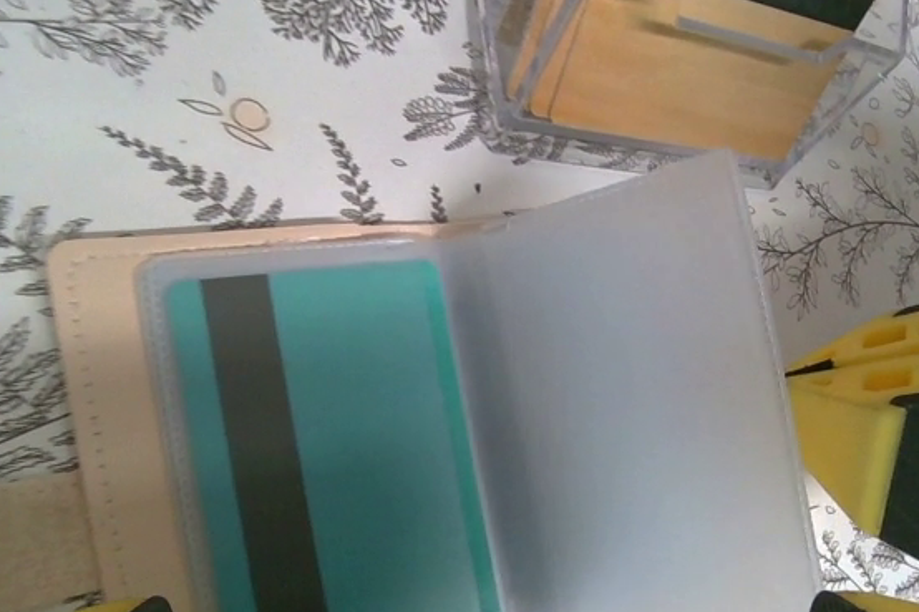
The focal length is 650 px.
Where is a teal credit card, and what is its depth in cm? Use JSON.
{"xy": [342, 513], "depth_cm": 12.8}
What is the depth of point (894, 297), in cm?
23.0
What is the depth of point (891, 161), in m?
0.239
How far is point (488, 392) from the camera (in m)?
0.145
